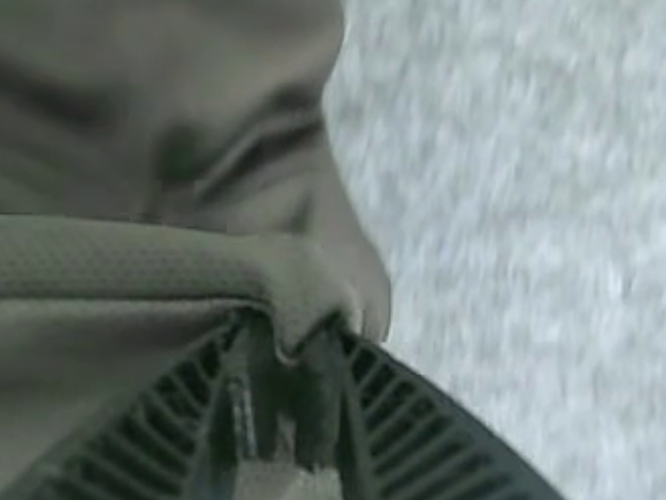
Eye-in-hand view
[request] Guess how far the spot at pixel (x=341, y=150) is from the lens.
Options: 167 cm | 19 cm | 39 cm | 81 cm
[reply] 19 cm
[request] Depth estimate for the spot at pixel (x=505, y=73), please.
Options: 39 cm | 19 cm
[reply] 19 cm
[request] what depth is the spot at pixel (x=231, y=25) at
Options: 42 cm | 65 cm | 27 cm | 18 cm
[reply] 18 cm
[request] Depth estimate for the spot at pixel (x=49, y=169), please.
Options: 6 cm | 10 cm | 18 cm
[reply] 18 cm
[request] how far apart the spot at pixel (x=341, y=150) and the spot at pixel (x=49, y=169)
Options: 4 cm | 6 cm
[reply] 6 cm
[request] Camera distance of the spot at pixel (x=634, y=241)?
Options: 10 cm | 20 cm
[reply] 20 cm
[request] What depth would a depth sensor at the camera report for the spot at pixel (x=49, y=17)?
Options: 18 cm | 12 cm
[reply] 18 cm
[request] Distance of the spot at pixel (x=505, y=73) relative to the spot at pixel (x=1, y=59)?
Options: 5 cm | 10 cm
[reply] 10 cm
